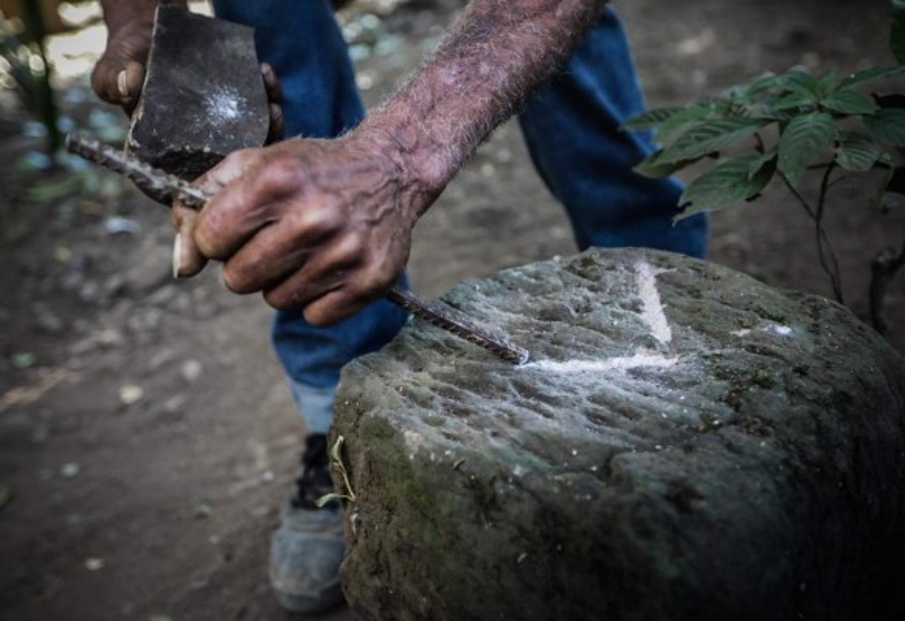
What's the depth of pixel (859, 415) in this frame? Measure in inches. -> Roughly 33.2 in.
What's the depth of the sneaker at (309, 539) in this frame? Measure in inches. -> Roughly 47.3 in.
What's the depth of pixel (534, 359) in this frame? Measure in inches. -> Roughly 36.2 in.
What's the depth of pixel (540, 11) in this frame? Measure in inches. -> Roughly 38.8 in.
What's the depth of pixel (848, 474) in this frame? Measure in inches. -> Roughly 32.6 in.
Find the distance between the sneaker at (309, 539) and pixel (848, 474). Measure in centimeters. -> About 61.3 cm apart.
